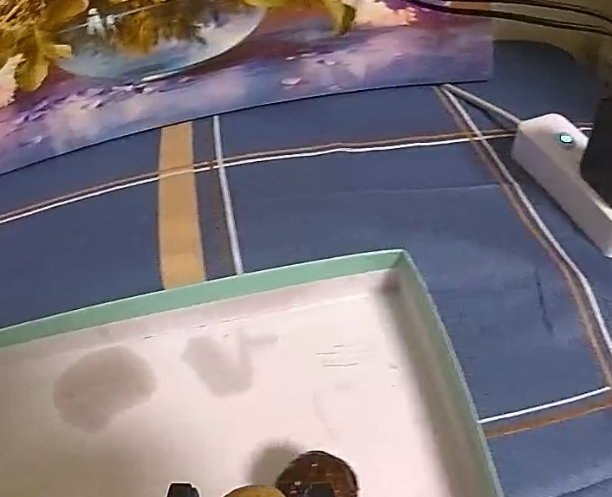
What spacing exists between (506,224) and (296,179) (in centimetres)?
14.4

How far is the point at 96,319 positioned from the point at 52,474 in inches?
3.51

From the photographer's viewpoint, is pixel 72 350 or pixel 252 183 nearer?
pixel 72 350

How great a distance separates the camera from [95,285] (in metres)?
0.31

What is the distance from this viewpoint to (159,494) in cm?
22.5

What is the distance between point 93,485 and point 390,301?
0.19 m

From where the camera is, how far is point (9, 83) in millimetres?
381

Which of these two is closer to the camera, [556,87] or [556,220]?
[556,220]

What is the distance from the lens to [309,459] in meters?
0.21

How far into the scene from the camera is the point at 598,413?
0.800 feet

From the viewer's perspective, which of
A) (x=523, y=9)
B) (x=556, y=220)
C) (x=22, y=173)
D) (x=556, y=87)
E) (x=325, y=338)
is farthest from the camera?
(x=523, y=9)

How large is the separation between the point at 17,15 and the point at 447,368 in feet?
1.30

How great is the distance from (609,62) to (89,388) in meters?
0.60

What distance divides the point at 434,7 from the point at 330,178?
7.51 inches

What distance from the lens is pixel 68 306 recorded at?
30.3cm

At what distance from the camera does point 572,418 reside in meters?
0.24

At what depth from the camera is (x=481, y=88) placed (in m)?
0.45

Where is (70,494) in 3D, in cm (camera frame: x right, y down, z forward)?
(-11.7, 12.0, 22.6)

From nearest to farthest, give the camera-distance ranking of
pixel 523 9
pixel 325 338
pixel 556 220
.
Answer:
1. pixel 325 338
2. pixel 556 220
3. pixel 523 9

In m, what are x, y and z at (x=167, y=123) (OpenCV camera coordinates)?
(-0.113, -0.109, 0.434)

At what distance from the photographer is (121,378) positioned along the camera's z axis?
27.1 centimetres

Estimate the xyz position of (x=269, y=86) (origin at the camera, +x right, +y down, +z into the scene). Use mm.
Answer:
(-28, -137, 432)
